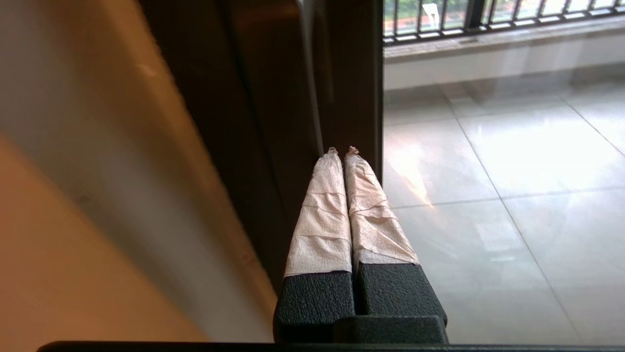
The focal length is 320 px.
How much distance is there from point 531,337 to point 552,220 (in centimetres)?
50.3

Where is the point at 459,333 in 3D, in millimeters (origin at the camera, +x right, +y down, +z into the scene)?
(471, 492, 1021)

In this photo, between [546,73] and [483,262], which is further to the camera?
[546,73]

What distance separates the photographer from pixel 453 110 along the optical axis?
172.8 cm

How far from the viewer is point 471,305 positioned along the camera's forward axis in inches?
42.34

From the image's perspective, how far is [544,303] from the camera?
1.069m

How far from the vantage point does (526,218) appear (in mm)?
1281

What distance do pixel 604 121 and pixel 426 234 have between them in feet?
3.791

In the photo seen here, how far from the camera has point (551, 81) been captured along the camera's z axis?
178.9 centimetres

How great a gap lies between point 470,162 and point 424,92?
21.62 inches

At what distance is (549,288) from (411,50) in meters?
1.249

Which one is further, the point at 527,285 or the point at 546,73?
the point at 546,73

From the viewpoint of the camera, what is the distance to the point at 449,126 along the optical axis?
1.659 metres

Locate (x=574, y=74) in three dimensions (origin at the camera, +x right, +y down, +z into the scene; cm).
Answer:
(149.4, -60.3, 180.3)

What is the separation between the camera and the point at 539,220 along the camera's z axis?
1270 mm

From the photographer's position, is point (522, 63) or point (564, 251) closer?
point (564, 251)

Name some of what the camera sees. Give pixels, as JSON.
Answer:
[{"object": "dark stile", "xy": [351, 73]}]

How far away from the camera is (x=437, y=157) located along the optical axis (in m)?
1.539
